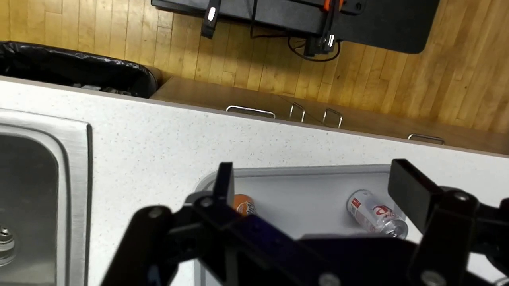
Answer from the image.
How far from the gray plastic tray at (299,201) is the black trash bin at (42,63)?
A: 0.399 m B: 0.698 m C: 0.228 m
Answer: B
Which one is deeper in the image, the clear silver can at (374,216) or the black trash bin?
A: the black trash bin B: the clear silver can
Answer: A
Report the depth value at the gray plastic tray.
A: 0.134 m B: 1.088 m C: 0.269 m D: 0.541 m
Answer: D
